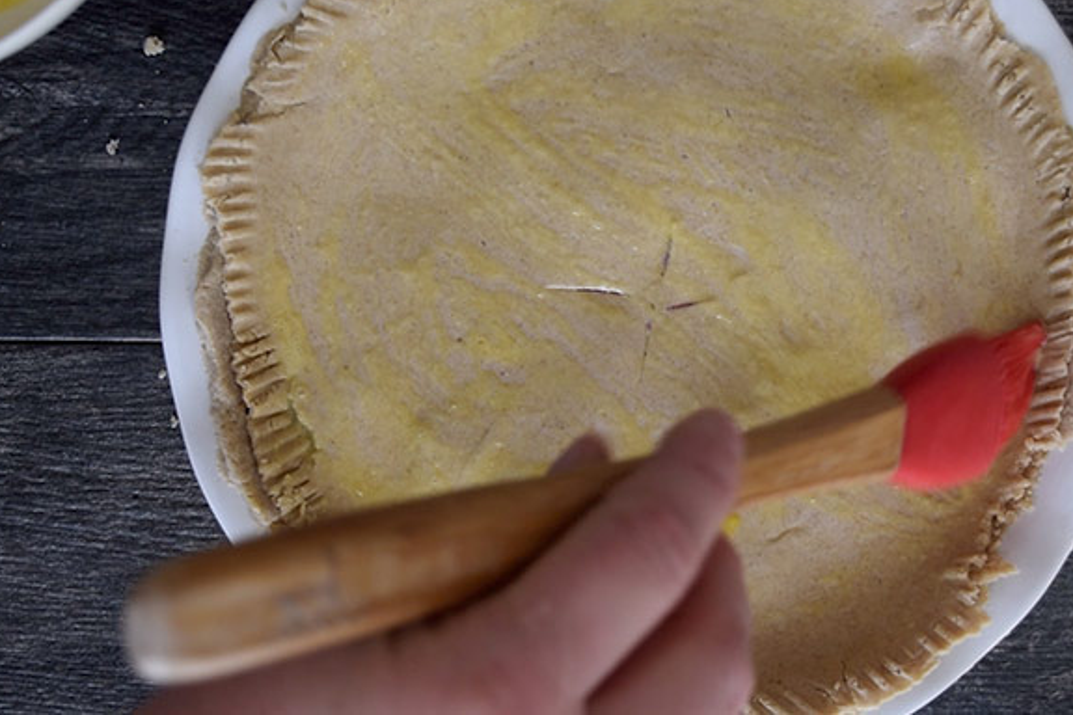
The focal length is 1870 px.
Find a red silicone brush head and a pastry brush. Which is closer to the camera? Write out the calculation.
Red silicone brush head: at (964, 404), depth ~ 46.4 cm
Pastry brush: at (528, 516), depth ~ 38.1 cm
Compare the depths: 38.1 < 46.4
Closer: pastry brush
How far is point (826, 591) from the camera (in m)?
0.532
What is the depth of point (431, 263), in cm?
53.0
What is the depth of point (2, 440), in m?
0.602
